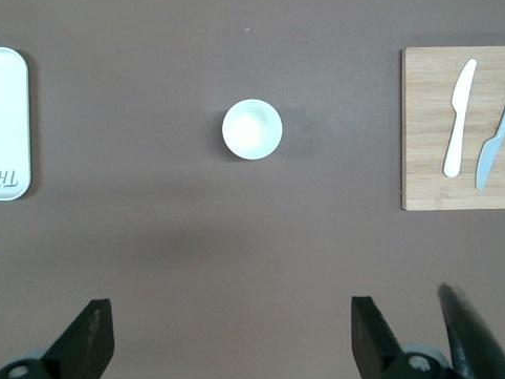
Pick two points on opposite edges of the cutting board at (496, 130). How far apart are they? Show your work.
Physical span ≈ 23.8 cm
Endpoints: (496, 46), (496, 208)
Span in the image = 208 − 46 = 162 px
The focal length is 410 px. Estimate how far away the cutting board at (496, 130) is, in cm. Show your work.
Depth = focal length × physical span / span in the image = 410 × 23.8 / 162 = 60.2 cm
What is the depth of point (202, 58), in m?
0.593
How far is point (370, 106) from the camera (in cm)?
59.9
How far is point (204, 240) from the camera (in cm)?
60.4
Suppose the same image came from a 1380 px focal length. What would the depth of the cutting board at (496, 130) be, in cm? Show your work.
Depth = focal length × physical span / span in the image = 1380 × 23.8 / 162 = 202.7 cm
